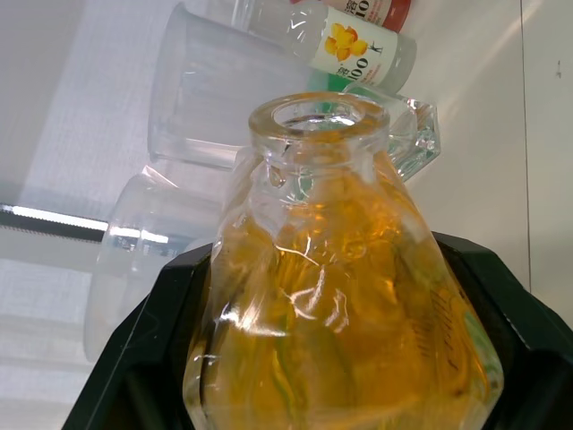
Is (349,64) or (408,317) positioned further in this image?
(349,64)

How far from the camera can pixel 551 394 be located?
58 mm

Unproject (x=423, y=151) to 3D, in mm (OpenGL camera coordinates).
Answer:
(115, 52, -291)

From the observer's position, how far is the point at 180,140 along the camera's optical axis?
354 mm

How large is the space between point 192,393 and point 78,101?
568 millimetres

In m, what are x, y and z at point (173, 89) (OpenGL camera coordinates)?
(-0.116, 0.130, -0.366)

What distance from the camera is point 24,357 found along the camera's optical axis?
1.565 ft

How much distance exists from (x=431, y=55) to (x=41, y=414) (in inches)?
25.35

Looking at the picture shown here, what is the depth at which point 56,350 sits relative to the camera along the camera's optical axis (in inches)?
19.03

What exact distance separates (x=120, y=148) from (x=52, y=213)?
0.441 ft

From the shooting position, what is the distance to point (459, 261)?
7.3 centimetres

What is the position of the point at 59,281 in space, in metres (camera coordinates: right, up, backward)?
(-0.322, -0.097, -0.500)

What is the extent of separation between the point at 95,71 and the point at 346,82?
37.4 centimetres

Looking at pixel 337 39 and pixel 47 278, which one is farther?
pixel 47 278

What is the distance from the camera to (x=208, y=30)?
39.1cm

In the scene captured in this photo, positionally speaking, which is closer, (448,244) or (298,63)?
(448,244)

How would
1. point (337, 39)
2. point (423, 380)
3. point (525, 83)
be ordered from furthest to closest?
point (337, 39), point (525, 83), point (423, 380)

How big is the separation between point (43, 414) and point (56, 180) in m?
0.318

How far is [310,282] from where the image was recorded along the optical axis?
0.220 feet

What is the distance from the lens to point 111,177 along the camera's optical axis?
528mm

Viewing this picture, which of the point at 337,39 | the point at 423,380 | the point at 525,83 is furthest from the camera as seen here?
the point at 337,39

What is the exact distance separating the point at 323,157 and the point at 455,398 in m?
0.053

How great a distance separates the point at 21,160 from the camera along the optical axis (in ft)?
1.616
